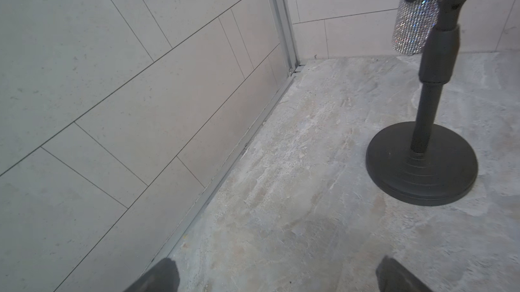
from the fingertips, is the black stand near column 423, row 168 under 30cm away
yes
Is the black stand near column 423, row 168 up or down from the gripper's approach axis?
down
